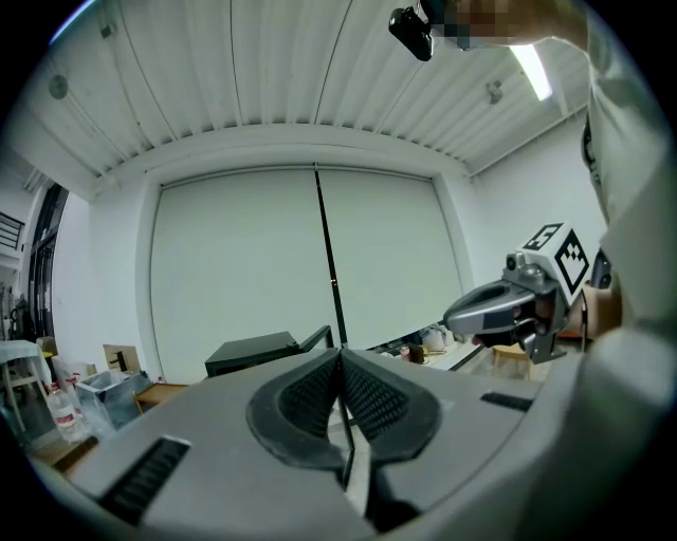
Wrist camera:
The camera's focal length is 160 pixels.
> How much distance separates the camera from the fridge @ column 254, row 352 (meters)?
Around 0.58 meters
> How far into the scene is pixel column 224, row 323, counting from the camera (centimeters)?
Around 115 centimeters
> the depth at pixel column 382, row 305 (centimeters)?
Around 153 centimeters
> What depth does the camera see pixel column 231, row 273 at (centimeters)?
Around 123 centimeters
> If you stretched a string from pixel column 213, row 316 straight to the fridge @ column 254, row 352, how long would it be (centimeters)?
Around 89 centimeters
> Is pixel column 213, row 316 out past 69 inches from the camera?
No
